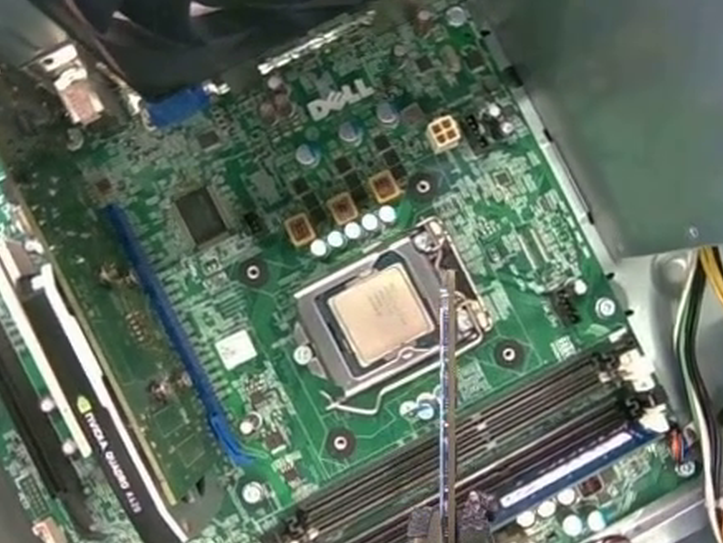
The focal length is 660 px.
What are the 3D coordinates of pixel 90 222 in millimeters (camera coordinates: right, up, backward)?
(-93, 17, -231)

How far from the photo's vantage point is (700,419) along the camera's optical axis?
0.818ft

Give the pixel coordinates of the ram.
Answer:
(447,404)

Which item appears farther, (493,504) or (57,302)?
(493,504)

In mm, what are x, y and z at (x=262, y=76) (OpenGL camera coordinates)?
(-39, 77, -263)

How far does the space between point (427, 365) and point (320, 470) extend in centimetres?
5.9

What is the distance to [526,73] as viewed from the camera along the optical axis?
26.3 centimetres

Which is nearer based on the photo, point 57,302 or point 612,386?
point 57,302

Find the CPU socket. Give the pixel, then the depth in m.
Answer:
(379, 321), 0.254 m

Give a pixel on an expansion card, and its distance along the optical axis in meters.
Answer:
(96, 370), 0.191 meters

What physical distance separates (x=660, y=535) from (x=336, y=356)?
0.154m

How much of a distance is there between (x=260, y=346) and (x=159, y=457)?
7.7cm

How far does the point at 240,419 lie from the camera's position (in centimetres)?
25.9

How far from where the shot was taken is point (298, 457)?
25.9 cm

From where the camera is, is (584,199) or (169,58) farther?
(584,199)

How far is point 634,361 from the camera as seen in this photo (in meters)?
0.251

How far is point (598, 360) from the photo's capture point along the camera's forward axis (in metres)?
0.249

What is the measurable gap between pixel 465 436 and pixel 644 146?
0.125 metres

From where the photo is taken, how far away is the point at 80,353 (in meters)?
0.191

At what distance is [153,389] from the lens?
0.210 metres
